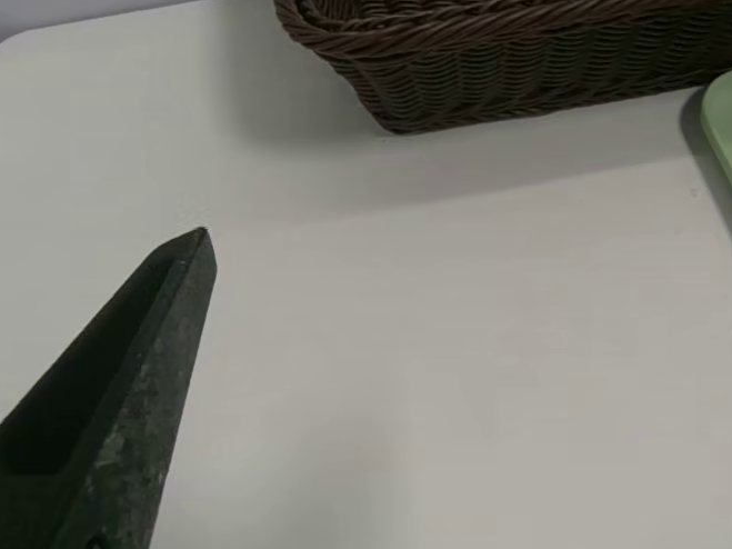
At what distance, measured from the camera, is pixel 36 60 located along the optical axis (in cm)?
49.1

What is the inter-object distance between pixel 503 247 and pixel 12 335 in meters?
0.252

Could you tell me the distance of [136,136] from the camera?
0.438 metres

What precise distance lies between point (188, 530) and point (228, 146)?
21.5 centimetres

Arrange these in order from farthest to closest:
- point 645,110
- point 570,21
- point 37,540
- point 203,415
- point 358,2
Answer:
1. point 358,2
2. point 645,110
3. point 203,415
4. point 570,21
5. point 37,540

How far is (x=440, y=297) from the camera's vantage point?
1.135 feet

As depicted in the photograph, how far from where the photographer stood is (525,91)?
375 millimetres

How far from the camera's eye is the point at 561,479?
291 millimetres

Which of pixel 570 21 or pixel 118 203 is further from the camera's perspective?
pixel 118 203

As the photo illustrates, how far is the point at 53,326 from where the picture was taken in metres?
0.373

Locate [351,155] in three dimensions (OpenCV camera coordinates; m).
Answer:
(-0.007, -0.067, 0.403)

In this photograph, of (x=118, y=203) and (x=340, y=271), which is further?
(x=118, y=203)

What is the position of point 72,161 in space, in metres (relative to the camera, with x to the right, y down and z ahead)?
(-0.172, -0.067, 0.434)

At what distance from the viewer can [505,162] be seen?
15.08 inches

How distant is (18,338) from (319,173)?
175 millimetres

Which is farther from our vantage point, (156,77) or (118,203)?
(156,77)

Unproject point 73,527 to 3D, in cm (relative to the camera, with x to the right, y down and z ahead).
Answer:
(-2.8, 2.4, 7.1)

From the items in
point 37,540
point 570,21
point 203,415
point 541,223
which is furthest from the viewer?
point 541,223

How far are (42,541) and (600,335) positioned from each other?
0.288 m

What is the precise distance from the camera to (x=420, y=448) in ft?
1.010

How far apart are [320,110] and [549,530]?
0.265m

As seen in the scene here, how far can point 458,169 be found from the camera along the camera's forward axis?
1.265 ft

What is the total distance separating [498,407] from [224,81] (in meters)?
0.269
